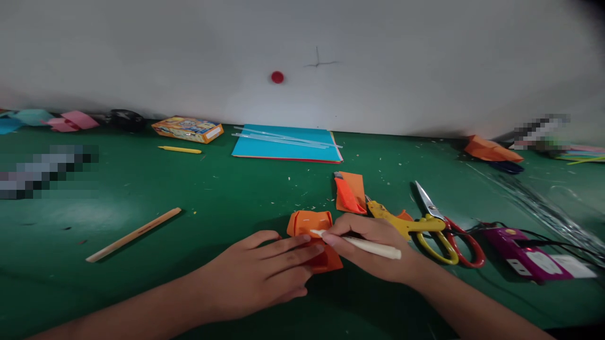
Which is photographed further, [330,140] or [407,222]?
[330,140]

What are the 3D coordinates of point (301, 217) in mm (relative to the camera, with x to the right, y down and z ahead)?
(6, 95, 236)

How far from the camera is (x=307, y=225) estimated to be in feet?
0.759

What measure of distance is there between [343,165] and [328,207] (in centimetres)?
17.6

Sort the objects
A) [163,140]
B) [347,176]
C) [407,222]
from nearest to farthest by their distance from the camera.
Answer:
[407,222] < [347,176] < [163,140]

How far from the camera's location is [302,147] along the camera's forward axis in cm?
46.0

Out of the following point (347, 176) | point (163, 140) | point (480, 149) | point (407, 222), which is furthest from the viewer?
point (480, 149)

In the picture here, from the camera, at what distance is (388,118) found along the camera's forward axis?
54.1cm

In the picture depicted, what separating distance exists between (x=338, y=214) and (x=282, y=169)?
19.4cm

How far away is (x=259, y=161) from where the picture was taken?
403 millimetres

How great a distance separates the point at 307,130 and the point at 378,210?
406 millimetres

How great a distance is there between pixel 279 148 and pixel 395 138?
46.8 cm

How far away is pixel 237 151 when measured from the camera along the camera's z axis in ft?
1.368

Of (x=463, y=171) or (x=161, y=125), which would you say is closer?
(x=161, y=125)

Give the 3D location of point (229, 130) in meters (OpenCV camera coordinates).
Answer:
(-0.221, -0.177, 0.488)

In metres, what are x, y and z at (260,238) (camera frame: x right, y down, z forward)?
(-0.047, 0.110, 0.189)

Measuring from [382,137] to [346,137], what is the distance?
160mm

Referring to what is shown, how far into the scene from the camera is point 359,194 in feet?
1.166

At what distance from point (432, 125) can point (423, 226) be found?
55.9 centimetres

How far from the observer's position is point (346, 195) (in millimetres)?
329

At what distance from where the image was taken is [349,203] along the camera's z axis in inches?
12.44

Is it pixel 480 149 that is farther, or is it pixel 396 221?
pixel 480 149

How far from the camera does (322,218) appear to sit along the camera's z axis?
240 mm
